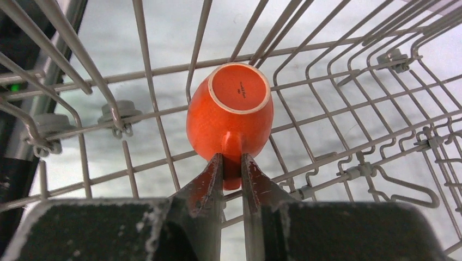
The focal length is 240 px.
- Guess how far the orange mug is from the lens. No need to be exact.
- 125 mm
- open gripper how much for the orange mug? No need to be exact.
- 52 mm
